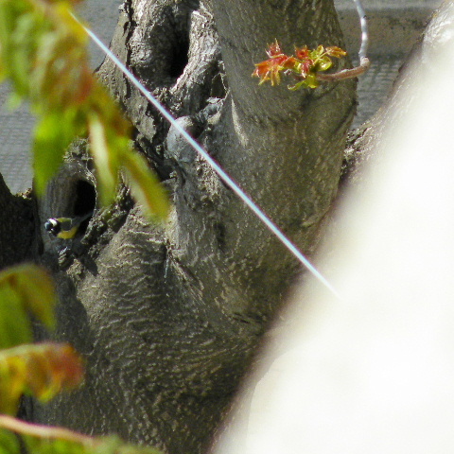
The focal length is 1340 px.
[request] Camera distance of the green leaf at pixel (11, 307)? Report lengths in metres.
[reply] 1.2
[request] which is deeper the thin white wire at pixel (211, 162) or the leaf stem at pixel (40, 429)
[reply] thin white wire
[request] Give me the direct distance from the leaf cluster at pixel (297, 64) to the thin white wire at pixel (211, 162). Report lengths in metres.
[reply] 0.3
